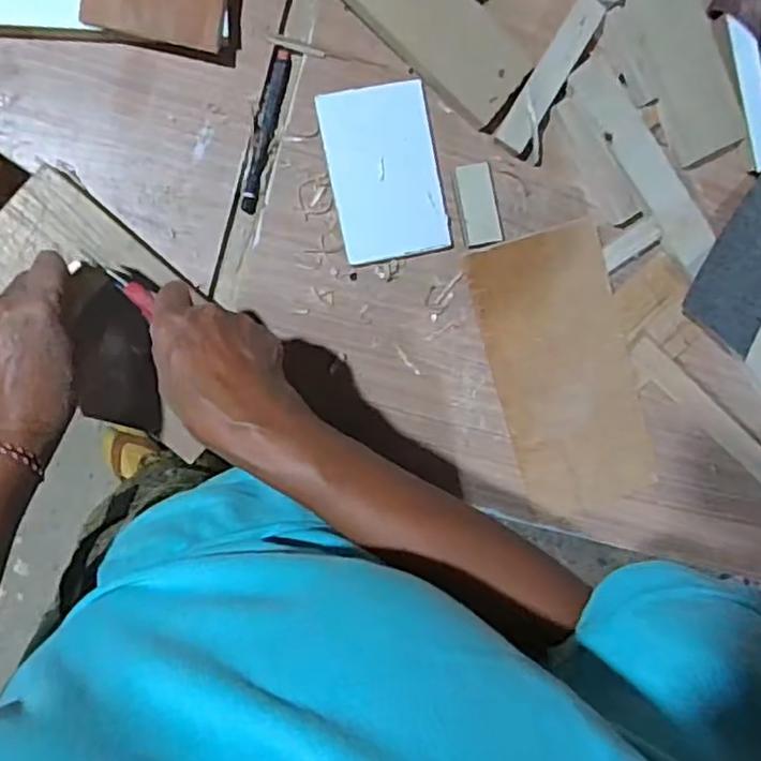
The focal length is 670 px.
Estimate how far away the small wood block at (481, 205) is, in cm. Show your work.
Edge pixels: (469, 164), (485, 246)
Real size ≈ 6.3 cm
Apparent size = √((485 − 469)² + (246 − 164)²) = 84 px
Depth = focal length × real size / apparent size = 670 × 6.3 / 84 = 50.2 cm
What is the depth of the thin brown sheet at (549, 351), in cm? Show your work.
Edge pixels: (525, 237), (598, 506)
Real size ≈ 21.8 cm
Apparent size = √((598 − 525)² + (506 − 237)²) = 279 px
Depth = focal length × real size / apparent size = 670 × 21.8 / 279 = 52.4 cm
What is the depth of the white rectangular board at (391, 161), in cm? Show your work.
Edge pixels: (369, 86), (402, 258)
Real size ≈ 13.0 cm
Apparent size = √((402 − 369)² + (258 − 86)²) = 175 px
Depth = focal length × real size / apparent size = 670 × 13.0 / 175 = 49.8 cm
